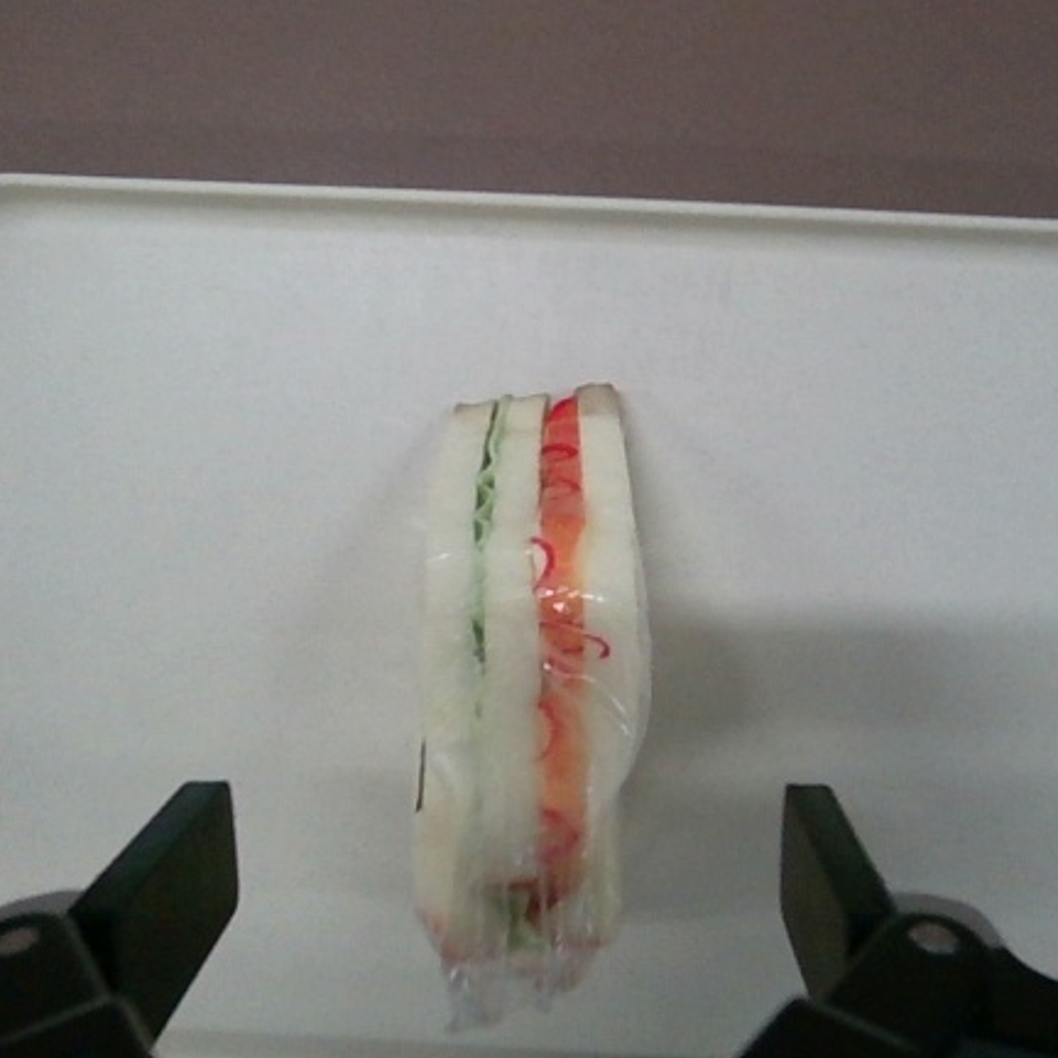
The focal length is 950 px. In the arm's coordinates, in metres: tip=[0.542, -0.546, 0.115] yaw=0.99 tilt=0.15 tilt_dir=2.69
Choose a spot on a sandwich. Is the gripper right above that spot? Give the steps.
Sandwich: pixel (535, 704)
Where the gripper would land: (523, 772)
Gap right in the image ~ 0.002 m
Gap up in the image ~ 0.012 m
Image right, in the arm's axes = (cos(yaw), sin(yaw)) = (cos(0.99), sin(0.99)) = (0.549, 0.836)
Image up, in the arm's axes = (-sin(yaw), cos(yaw)) = (-0.836, 0.549)
Move = gap right * image right + gap up * image up = 0.002 * (0.549, 0.836) + 0.012 * (-0.836, 0.549) = (-0.009, 0.008) m
New position = tip + move = (0.542, -0.546) + (-0.009, 0.008) = (0.533, -0.538) m
Distance to move = sqrt((-0.009)**2 + 0.008**2) = 0.012 m
Lined up (within 0.02 m)? 0.012 < 0.02, so yes
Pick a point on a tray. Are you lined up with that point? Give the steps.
Tray: pixel (165, 510)
Where the gripper would land: (523, 772)
Gap right in the image ~ -0.109 m
Gap up in the image ~ 0.048 m
Image right, in the arm's axes = (cos(yaw), sin(yaw)) = (cos(0.99), sin(0.99)) = (0.549, 0.836)
Image up, in the arm's axes = (-sin(yaw), cos(yaw)) = (-0.836, 0.549)
Move = gap right * image right + gap up * image up = -0.109 * (0.549, 0.836) + 0.048 * (-0.836, 0.549) = (-0.100, -0.065) m
New position = tip + move = (0.542, -0.546) + (-0.100, -0.065) = (0.442, -0.611) m
Distance to move = sqrt((-0.100)**2 + (-0.065)**2) = 0.119 m
Lined up (within 0.02 m)? 0.119 >= 0.02, so no
